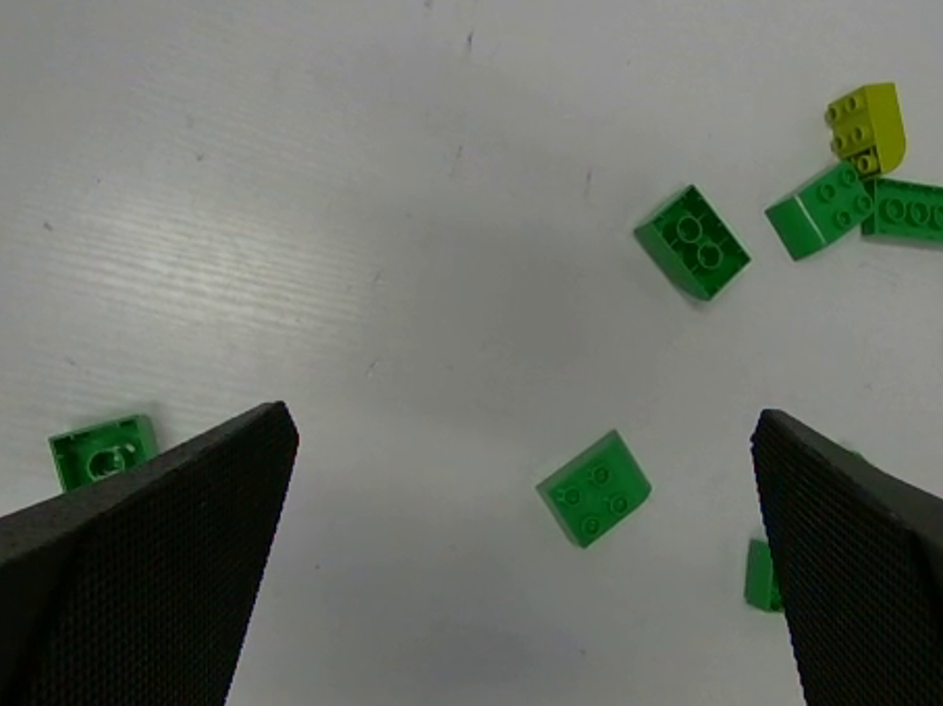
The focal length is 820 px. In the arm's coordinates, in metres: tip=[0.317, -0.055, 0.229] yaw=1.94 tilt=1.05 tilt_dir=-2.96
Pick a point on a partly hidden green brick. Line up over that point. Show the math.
Partly hidden green brick: at (593, 493)
Where the gripper would land: (389, 426)
Gap right in the picture ≈ 0.089 m
Gap up in the picture ≈ -0.029 m
Picture right, in the arm's axes = (cos(yaw), sin(yaw)) = (cos(1.94), sin(1.94)) = (-0.361, 0.933)
Picture up, in the arm's axes = (-sin(yaw), cos(yaw)) = (-0.933, -0.361)
Move = gap right * picture right + gap up * picture up = 0.089 * (-0.361, 0.933) + (-0.029) * (-0.933, -0.361) = (-0.005, 0.094) m
Goal = tip + move = (0.317, -0.055) + (-0.005, 0.094) = (0.312, 0.039) m
Length of the move = sqrt((-0.005)^2 + 0.094^2) = 0.094 m
Already lined up (within 0.02 m)? 0.094 >= 0.02, so no
